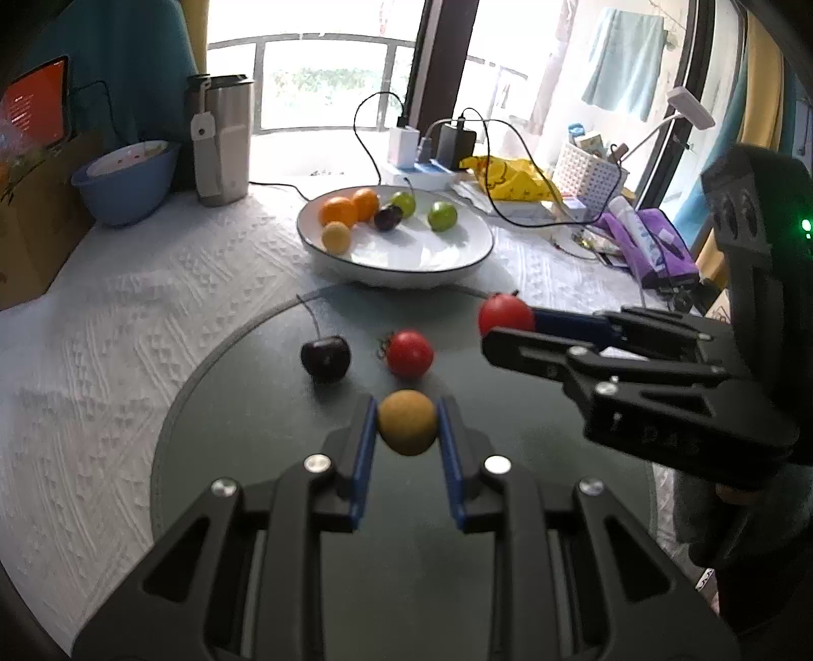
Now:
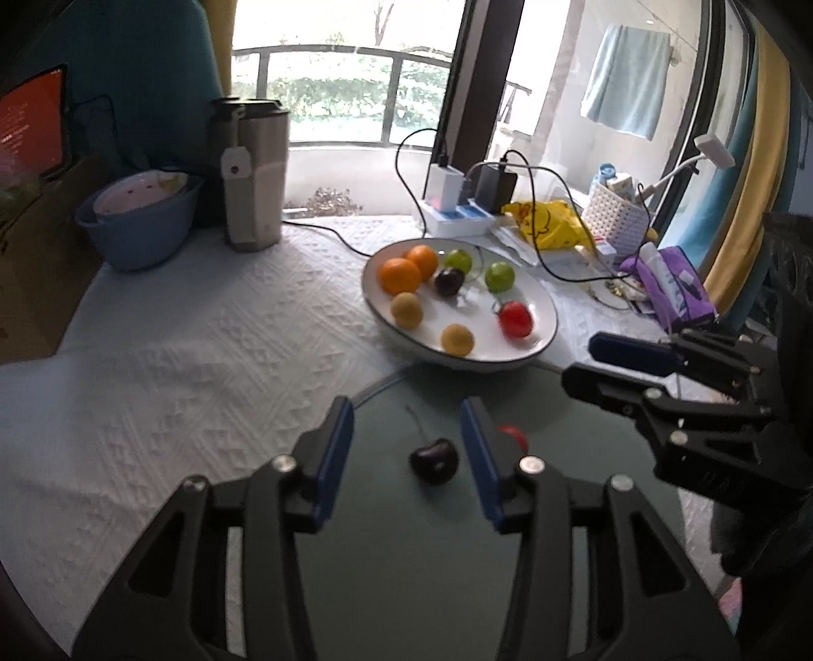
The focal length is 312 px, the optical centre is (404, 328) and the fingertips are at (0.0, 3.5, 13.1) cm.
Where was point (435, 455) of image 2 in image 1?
[323, 349]
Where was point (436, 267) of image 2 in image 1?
[377, 207]
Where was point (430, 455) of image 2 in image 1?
[319, 348]
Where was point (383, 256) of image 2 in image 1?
[325, 197]
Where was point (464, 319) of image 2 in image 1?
[396, 248]
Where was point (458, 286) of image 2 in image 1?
[395, 221]
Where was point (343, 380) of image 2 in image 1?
[269, 295]
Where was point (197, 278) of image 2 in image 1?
[168, 227]
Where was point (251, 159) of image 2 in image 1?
[216, 122]
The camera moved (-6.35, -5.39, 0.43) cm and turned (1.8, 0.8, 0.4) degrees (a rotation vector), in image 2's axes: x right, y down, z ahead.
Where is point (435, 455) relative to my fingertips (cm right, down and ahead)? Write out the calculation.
In image 1: (323, 349)
Lens distortion: small
Corrected for the turn = (323, 349) rotated by (-1.8, -0.8, -0.4) degrees = (318, 360)
Disparity in x = 318 - 435 = -117 px
Pixels from centre = 318 - 404 = -86 px
Depth = (focal length · move right - pixels from centre · move ahead) / disparity = (312 · (-6.35) - (-86) · 0.43) / (-117) = (-1981.2 - (-36.98)) / (-117) = -1944.22 / (-117) = 16.6 cm
Right of the camera ≈ 1.7 cm
Down from the camera ≈ 7.2 cm
From the fingertips = (right, down, depth) - fingertips = (1.7, 7.2, 16.6) - (0.0, 3.5, 13.1) = (1.7, 3.7, 3.5) cm
Between the fingers? no
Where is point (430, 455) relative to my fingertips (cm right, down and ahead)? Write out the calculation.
In image 1: (319, 348)
Lens distortion: small
Corrected for the turn = (319, 348) rotated by (-1.8, -0.8, -0.4) degrees = (314, 359)
Disparity in x = 314 - 430 = -116 px
Pixels from centre = 314 - 404 = -90 px
Depth = (focal length · move right - pixels from centre · move ahead) / disparity = (312 · (-6.35) - (-90) · 0.43) / (-116) = (-1981.2 - (-38.7)) / (-116) = -1942.5 / (-116) = 16.7 cm
Right of the camera ≈ 1.5 cm
Down from the camera ≈ 7.3 cm
From the fingertips = (right, down, depth) - fingertips = (1.5, 7.3, 16.7) - (0.0, 3.5, 13.1) = (1.5, 3.8, 3.6) cm
Between the fingers? no
